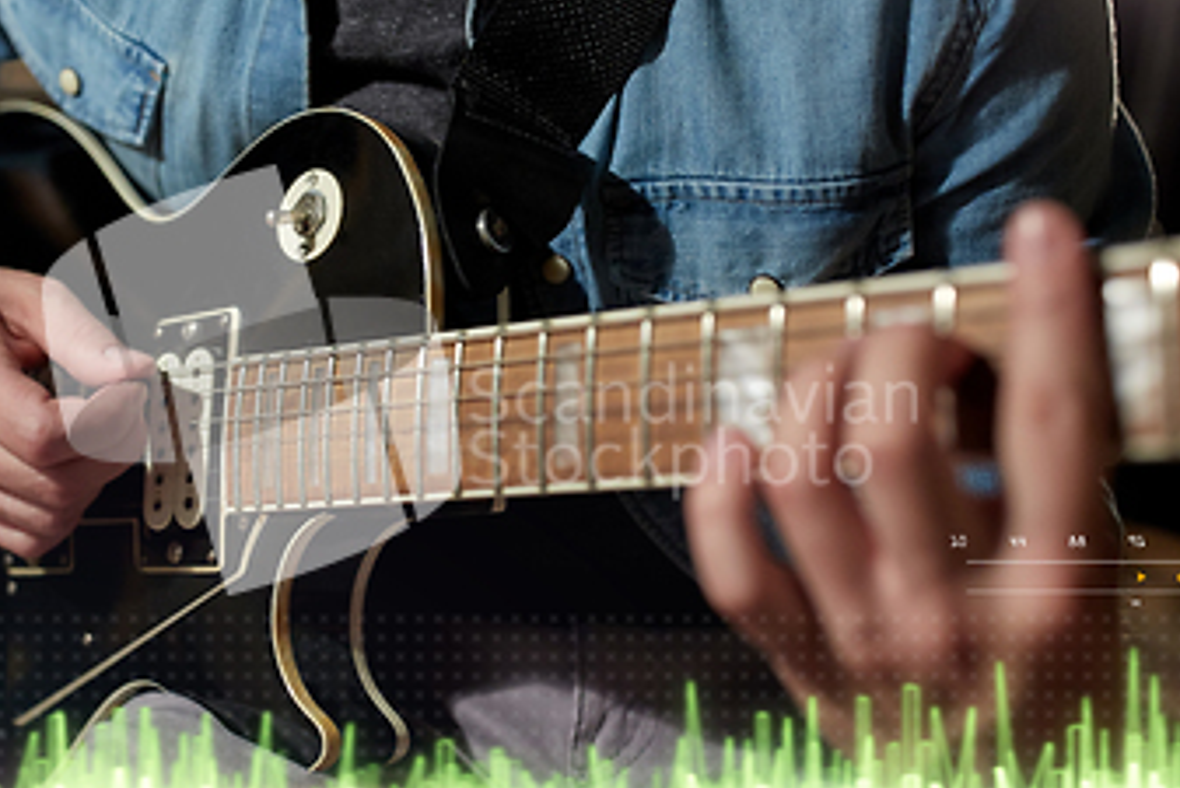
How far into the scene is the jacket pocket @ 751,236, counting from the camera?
around 0.421m
